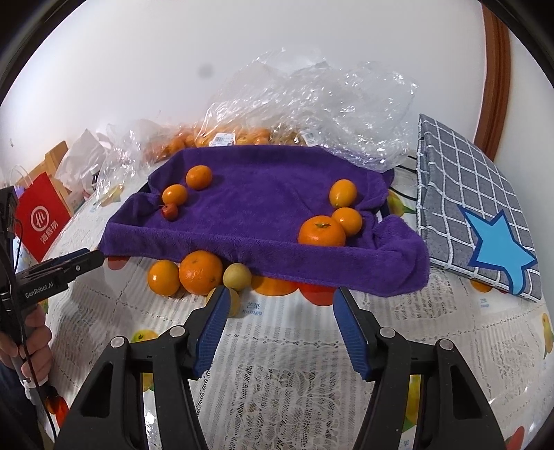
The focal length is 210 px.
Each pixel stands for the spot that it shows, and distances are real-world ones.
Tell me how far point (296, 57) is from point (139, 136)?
36.9cm

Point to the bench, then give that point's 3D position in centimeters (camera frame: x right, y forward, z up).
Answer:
(294, 374), at (1.0, 13.2, -10.1)

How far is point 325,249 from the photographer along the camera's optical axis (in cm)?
16.7

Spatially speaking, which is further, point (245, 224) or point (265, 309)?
point (245, 224)

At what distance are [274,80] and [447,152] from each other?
0.36 m

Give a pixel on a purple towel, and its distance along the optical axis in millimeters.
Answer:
(263,204), 262 millimeters

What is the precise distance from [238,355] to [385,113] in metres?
0.35

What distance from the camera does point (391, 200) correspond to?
0.27 meters

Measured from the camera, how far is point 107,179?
0.31 meters

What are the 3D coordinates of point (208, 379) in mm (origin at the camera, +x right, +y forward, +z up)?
(-54, 128, -109)

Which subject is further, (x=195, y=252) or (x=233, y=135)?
(x=233, y=135)

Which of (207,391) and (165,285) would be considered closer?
(207,391)

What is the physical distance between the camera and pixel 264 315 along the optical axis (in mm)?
169

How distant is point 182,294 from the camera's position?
7.17 inches

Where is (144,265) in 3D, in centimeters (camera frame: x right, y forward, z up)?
(-15.6, 20.8, -3.4)

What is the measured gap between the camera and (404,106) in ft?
0.74

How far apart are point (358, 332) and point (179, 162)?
367 millimetres

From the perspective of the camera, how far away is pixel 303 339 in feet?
0.50

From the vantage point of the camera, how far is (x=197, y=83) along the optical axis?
0.39 meters
